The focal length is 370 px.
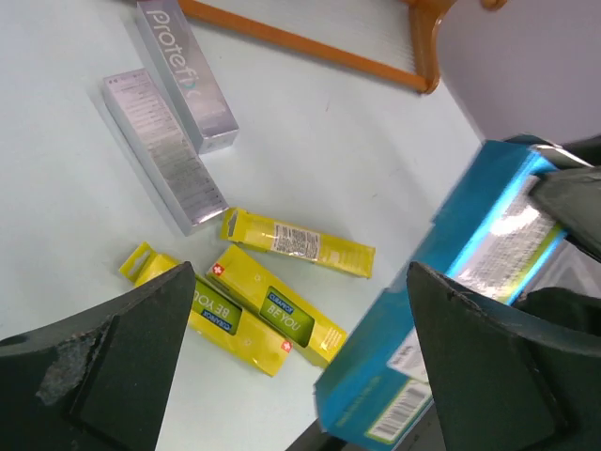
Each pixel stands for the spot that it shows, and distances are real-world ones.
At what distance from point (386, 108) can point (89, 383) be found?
0.546 m

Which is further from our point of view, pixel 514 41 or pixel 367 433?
pixel 514 41

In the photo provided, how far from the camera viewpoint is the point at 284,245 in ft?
1.263

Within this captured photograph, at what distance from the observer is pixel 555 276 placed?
61.0 cm

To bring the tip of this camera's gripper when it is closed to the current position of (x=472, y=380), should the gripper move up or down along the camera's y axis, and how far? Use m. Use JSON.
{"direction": "down", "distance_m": 0.021}

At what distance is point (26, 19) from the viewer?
0.367 meters

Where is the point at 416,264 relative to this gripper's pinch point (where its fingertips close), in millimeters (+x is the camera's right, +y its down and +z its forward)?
(45, -4, -8)

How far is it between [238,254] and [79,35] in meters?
0.289

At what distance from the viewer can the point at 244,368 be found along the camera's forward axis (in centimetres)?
37.2

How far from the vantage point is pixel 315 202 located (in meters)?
0.457

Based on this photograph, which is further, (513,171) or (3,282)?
(3,282)

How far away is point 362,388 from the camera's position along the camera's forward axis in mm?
203

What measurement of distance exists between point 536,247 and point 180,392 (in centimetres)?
31.7

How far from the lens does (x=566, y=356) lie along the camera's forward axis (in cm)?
6.0

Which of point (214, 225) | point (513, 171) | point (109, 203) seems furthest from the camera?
point (214, 225)

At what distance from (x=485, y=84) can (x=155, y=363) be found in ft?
2.359

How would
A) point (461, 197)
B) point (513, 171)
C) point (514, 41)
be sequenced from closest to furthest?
1. point (513, 171)
2. point (461, 197)
3. point (514, 41)

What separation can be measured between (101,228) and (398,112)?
1.433 ft

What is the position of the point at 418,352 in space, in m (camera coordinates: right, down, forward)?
(0.062, 0.068, 0.199)

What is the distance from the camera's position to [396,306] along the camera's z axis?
20.9 centimetres

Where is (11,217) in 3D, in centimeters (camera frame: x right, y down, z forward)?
(-25.8, -1.0, 32.1)

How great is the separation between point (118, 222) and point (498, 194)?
0.328 m

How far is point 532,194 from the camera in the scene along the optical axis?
6.97 inches

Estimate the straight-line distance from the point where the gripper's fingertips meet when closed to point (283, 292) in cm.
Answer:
23.1

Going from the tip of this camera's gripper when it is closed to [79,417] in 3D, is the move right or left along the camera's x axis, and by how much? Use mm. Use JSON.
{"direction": "left", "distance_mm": 44}

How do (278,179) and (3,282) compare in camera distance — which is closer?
(3,282)

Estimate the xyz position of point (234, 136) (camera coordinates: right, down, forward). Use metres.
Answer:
(-0.077, -0.102, 0.409)
